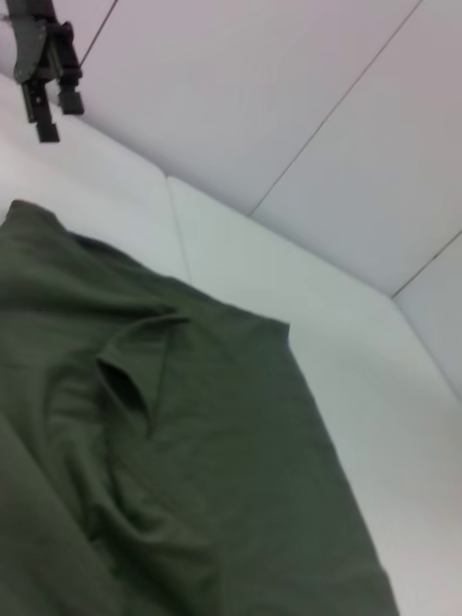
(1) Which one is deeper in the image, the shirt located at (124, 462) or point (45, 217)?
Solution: point (45, 217)
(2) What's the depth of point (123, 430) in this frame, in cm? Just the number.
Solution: 47.3
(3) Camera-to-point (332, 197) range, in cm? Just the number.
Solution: 112.5
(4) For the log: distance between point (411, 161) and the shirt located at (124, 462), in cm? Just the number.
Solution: 86.7
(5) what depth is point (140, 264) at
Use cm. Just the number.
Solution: 68.5
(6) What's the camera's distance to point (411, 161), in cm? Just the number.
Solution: 109.5
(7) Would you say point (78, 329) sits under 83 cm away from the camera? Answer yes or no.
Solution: yes
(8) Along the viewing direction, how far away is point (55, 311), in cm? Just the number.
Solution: 53.1
